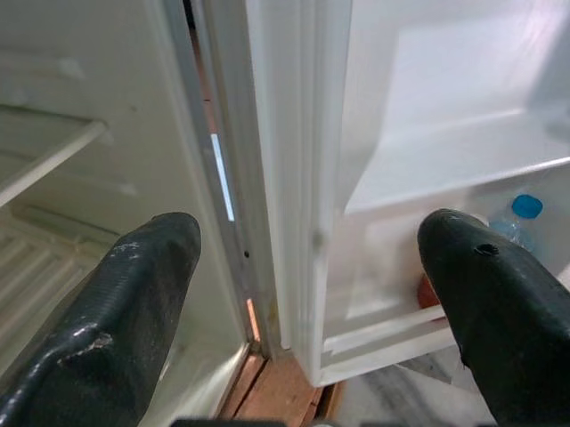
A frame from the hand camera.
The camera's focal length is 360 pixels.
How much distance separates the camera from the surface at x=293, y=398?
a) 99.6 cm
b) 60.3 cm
b) 60.3 cm
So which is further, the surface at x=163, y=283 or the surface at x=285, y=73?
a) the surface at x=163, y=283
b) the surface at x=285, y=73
b) the surface at x=285, y=73
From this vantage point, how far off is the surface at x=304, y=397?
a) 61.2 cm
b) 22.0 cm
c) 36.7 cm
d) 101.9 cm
a) 61.2 cm
